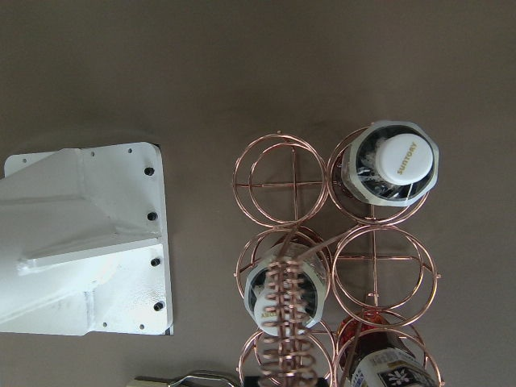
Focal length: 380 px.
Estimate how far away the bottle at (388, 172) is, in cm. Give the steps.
Actual span ≈ 5.8 cm
Edges: (387, 205), (392, 121)
Span in the image = √((392 - 387)² + (205 - 121)²) = 84 px
Depth = focal length · actual span / span in the image = 380 · 5.8 / 84 = 26.2 cm
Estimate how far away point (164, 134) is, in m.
0.494
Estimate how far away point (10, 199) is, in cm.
41.7
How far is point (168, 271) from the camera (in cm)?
49.7
